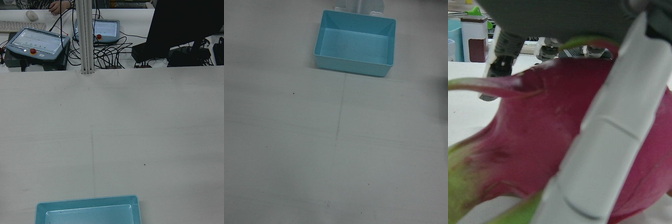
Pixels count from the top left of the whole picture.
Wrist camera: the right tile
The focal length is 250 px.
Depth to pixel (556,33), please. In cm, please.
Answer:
roughly 9.8 centimeters
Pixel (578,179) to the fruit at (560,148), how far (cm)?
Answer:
roughly 3.7 centimeters
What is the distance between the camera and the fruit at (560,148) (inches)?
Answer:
roughly 4.0 inches
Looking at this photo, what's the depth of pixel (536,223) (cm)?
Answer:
roughly 6.9 centimeters
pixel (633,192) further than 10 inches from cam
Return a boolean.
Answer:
false
